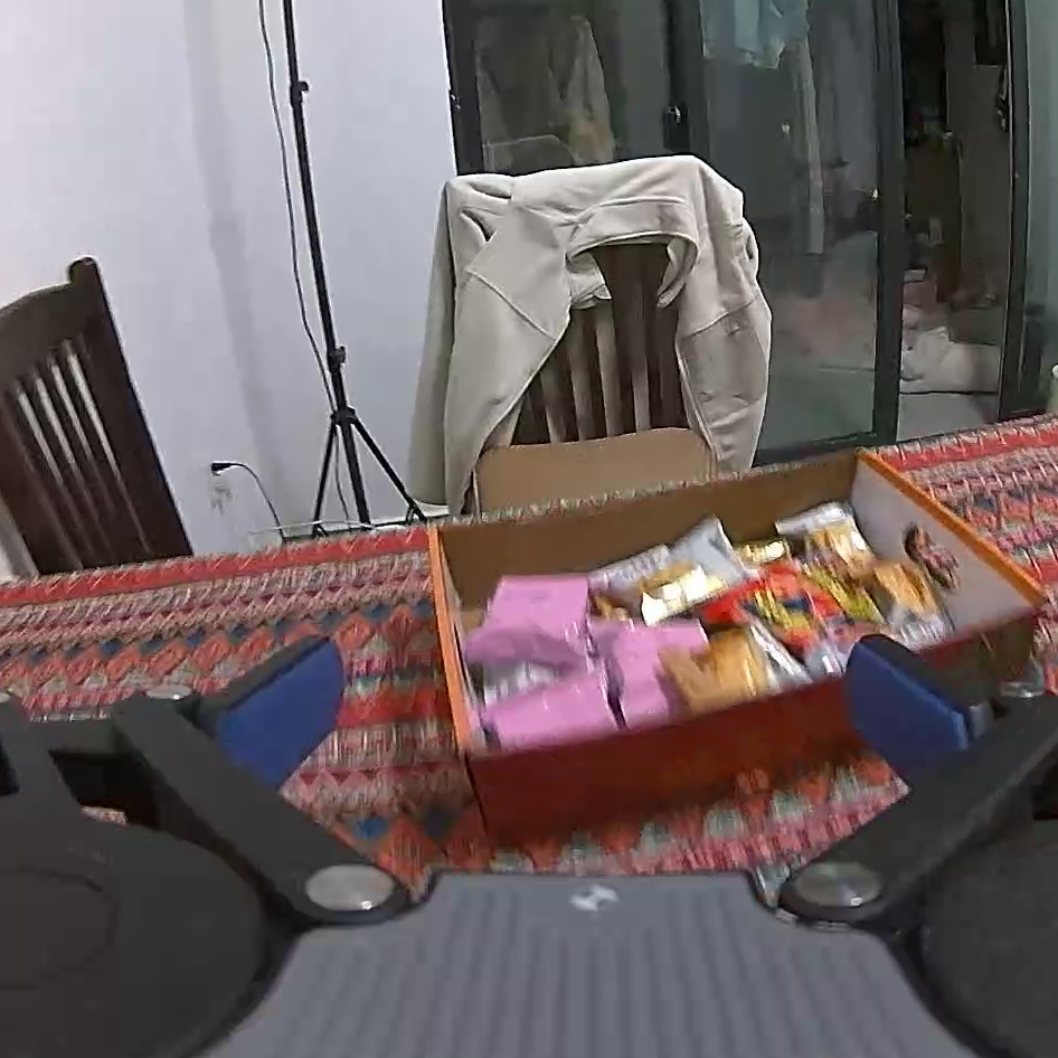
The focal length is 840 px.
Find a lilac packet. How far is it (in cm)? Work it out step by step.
Location: (532, 614)
Opposite edges: (481, 624), (586, 624)
Size in pixels = 586 - 481 = 105 px
Actual size ≈ 6.2 cm
Distance from the camera = focal length · actual size / size in pixels = 840 · 6.2 / 105 = 49.6 cm
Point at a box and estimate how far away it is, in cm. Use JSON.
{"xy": [706, 756], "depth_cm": 37.6}
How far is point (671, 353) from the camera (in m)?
1.34
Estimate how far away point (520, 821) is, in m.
0.37
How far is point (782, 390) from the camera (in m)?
2.33
